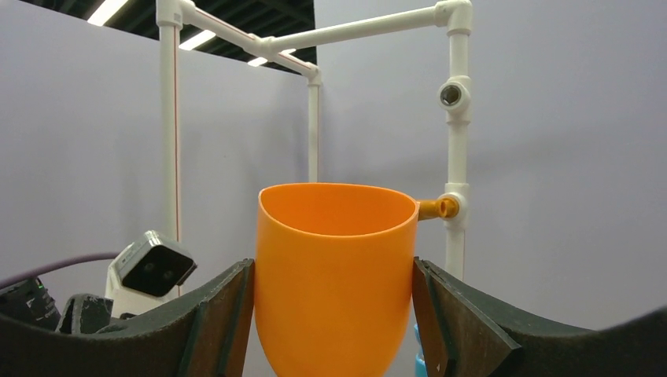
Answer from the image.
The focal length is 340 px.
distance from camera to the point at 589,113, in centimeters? It's 54.4 cm away.
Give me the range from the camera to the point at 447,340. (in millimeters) Roughly 97 mm from the viewpoint.
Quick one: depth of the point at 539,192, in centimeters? About 59.7 cm from the camera.
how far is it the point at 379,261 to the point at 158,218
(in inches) 25.5 in
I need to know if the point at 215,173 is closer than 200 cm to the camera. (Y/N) Y
